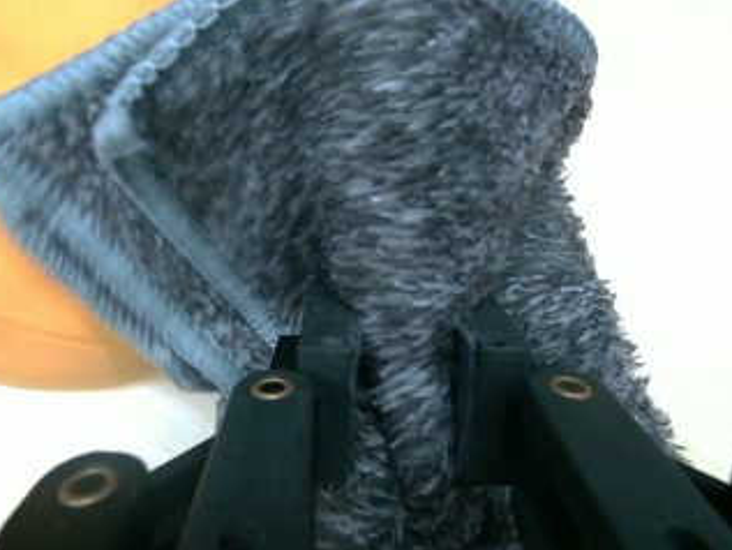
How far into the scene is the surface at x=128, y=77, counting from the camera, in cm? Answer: 8.0
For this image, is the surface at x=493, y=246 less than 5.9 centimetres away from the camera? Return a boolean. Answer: False
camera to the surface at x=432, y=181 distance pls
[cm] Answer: 8.6
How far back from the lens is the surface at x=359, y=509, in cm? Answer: 7.8
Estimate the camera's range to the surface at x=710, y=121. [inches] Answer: 8.5
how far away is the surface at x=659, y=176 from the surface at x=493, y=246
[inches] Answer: 6.1
